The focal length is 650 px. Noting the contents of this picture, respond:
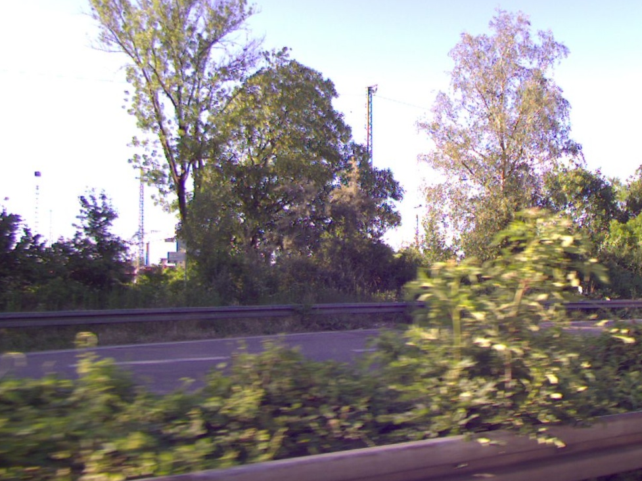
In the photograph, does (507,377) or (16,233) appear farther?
(16,233)

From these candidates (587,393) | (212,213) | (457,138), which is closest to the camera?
(587,393)

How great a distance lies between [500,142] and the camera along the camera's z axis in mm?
28249

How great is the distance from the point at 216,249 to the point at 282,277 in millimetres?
2702

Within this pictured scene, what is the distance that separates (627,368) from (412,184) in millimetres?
25421

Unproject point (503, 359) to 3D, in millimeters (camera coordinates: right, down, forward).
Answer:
(887, 557, 3048)

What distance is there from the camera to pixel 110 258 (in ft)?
62.2

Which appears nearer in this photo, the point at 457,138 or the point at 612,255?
the point at 457,138

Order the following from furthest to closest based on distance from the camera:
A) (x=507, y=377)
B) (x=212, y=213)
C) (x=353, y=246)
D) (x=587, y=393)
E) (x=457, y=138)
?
1. (x=457, y=138)
2. (x=353, y=246)
3. (x=212, y=213)
4. (x=587, y=393)
5. (x=507, y=377)

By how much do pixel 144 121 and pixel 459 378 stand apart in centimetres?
3616

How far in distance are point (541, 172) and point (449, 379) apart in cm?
2438

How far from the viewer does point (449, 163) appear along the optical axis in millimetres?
27836

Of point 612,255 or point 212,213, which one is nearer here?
point 212,213

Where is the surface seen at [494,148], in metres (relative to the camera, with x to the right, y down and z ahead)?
(7.34, -3.72, 26.77)

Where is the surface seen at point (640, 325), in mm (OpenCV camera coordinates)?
(2392, 613, 4577)

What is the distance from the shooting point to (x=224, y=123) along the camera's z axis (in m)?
35.4

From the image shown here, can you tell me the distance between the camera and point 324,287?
22.1 metres

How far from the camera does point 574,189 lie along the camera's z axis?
52540 millimetres

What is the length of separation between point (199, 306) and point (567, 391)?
15275mm

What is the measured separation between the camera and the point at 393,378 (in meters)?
3.35

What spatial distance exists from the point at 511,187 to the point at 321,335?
1405 cm

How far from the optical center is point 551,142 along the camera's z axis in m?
27.2

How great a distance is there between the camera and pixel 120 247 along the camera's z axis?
63.8 feet
